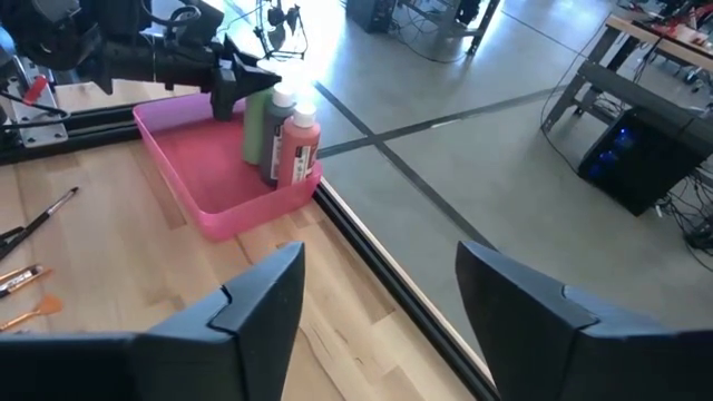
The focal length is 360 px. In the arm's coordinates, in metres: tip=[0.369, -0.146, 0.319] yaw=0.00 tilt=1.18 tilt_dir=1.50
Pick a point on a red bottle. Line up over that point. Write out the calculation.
Red bottle: at (301, 128)
Spot straight below the gripper: below the image
Gap right in the image ≈ -0.050 m
Gap up in the image ≈ 0.333 m
Image right, in the arm's axes = (cos(yaw), sin(yaw)) = (cos(0.00), sin(0.00)) = (1.000, 0.000)
Image up, in the arm's axes = (-sin(yaw), cos(yaw)) = (0.000, 1.000)
Move = gap right × image right + gap up × image up = -0.050 × (1.000, 0.000) + 0.333 × (0.000, 1.000) = (-0.050, 0.333) m
New position = tip + move = (0.369, -0.146) + (-0.050, 0.333) = (0.319, 0.187) m
Distance to move = √((-0.050)² + 0.333²) = 0.337 m
Lined up before the move (within 0.02 m)? 0.337 ≥ 0.02, so no
